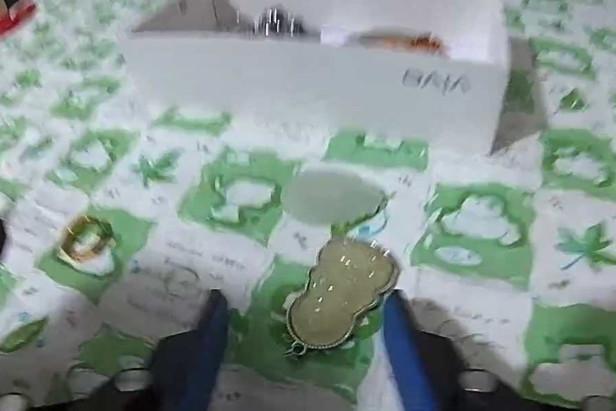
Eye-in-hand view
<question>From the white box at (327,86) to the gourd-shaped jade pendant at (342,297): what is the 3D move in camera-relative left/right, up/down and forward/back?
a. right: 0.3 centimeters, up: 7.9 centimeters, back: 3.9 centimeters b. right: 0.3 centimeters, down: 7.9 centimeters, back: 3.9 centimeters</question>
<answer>b</answer>
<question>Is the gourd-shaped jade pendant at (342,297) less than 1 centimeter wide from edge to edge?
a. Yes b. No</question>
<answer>b</answer>
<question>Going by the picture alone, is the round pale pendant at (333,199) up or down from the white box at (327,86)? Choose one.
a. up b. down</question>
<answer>b</answer>
